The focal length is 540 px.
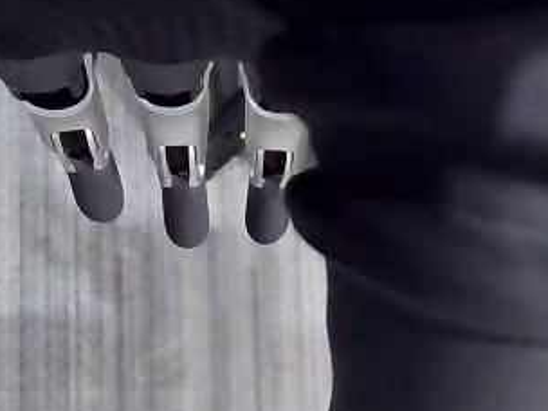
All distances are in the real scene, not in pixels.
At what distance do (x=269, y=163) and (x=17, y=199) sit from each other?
0.528 metres

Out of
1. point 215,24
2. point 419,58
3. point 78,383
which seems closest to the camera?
point 419,58

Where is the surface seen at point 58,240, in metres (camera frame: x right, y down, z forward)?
(-0.238, 0.042, 0.614)

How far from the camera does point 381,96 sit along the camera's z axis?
0.180 feet

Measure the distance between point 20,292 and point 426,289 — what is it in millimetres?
600

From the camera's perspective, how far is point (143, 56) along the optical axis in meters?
0.090

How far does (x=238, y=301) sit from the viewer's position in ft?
2.268

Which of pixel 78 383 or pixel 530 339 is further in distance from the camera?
pixel 78 383

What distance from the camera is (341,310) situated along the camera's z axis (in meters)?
0.073

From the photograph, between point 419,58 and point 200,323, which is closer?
point 419,58

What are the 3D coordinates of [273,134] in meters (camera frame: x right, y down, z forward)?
(0.000, -0.018, 0.153)

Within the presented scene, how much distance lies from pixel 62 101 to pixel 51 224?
1.744 feet

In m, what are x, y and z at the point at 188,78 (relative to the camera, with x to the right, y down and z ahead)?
(-0.019, -0.028, 0.132)

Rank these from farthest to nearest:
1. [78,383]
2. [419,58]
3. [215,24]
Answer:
[78,383] > [215,24] > [419,58]

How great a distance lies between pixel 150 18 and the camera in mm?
78

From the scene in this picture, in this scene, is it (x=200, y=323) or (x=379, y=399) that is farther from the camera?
(x=200, y=323)

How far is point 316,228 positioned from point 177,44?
0.035 meters

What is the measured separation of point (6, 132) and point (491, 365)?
0.657m

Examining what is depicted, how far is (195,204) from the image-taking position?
0.184 m

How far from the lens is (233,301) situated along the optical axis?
0.687m

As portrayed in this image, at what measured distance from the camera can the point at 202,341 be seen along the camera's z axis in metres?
0.651

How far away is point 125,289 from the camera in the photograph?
0.627m

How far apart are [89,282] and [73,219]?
74 millimetres
